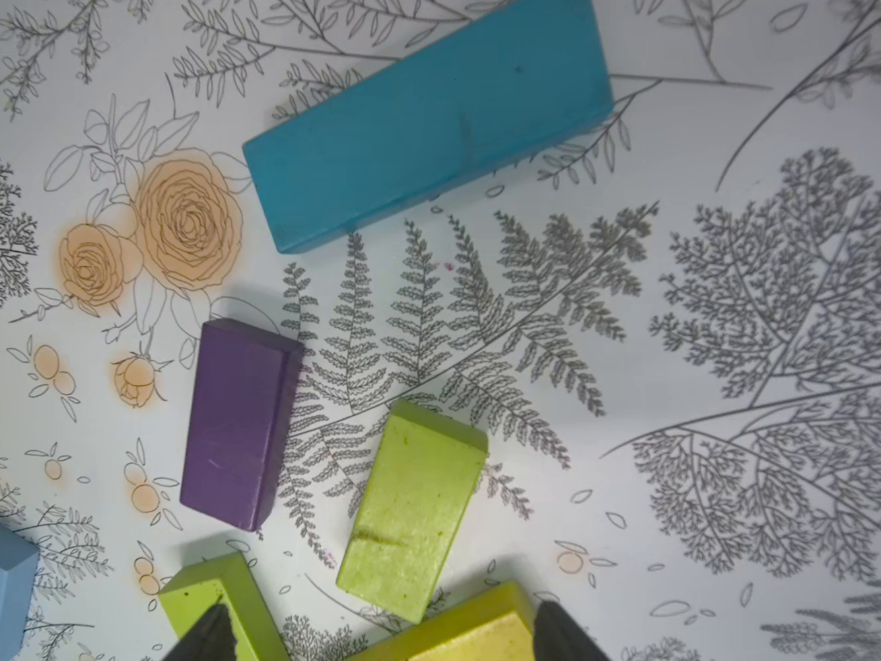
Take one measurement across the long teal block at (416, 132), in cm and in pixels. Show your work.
Real size ~ 8.9 cm
Opposite edges: (263, 209), (600, 40)
Apparent size = sqrt((600 - 263)**2 + (209 - 40)**2) = 377 px
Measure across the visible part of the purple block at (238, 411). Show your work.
Real size ~ 6.2 cm
Opposite edges: (218, 518), (255, 328)
Apparent size = sqrt((255 - 218)**2 + (518 - 328)**2) = 194 px
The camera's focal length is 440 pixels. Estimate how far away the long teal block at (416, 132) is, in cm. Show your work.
Depth = focal length * real size / apparent size = 440 * 8.9 / 377 = 10.4 cm
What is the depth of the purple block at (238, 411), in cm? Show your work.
Depth = focal length * real size / apparent size = 440 * 6.2 / 194 = 14.1 cm
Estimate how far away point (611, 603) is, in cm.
14.2
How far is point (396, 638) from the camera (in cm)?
16.0
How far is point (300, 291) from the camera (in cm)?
14.2
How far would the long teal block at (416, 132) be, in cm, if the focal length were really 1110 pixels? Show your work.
Depth = focal length * real size / apparent size = 1110 * 8.9 / 377 = 26.2 cm
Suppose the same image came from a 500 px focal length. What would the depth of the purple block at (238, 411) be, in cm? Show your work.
Depth = focal length * real size / apparent size = 500 * 6.2 / 194 = 16.0 cm
